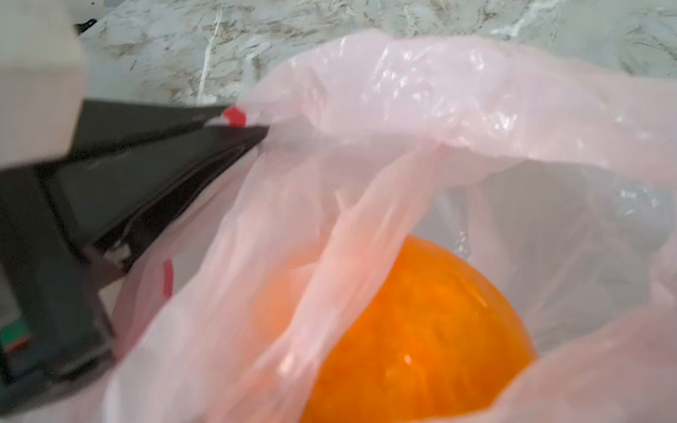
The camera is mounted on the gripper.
> Give the range difference of the surface at (154,43) relative to the surface at (23,17). Use cm. Roughly is fine. Say it as you would aloud.
forty-five centimetres
> Give the range difference of the surface at (299,27) relative to the surface at (586,20). Use cm. Roughly is fine. Say it as you would aloud.
eleven centimetres
> Give the range difference of the surface at (427,8) relative to the surface at (38,405). Use cm. Roughly is fine. Say it as you would aloud.
twenty-nine centimetres
> Now find how far the surface at (299,27) is from the surface at (586,20). Use cm. Roughly is fine. Say it as you would aloud.
twenty-eight centimetres
> How far is the surface at (462,29) from me, looking through this camera? Use cm. Roughly is fine. Say it as you would aloud.
thirty-nine centimetres
> distance from the surface at (154,43) to the surface at (427,8)? Use cm. Roughly is fine. Say it as you would aloud.
thirty-two centimetres
> What's the length of the vector from the surface at (462,29) to the surface at (23,17)? Use cm. Roughly is fine. Say it as you would aloud.
thirty-nine centimetres
